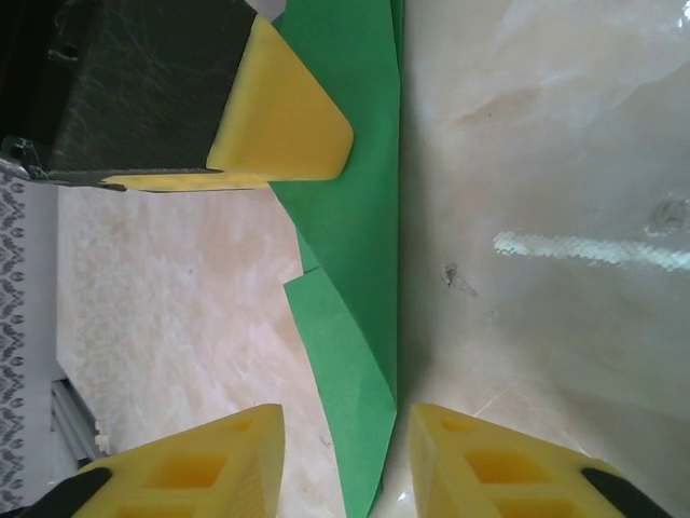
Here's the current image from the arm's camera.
In the end effector frame, the vertical misalignment between the approach axis and the green paper seen at (x=368, y=76) is 7cm up.
The axial distance from the jaws to the green paper seen at (x=368, y=76) is 7cm.
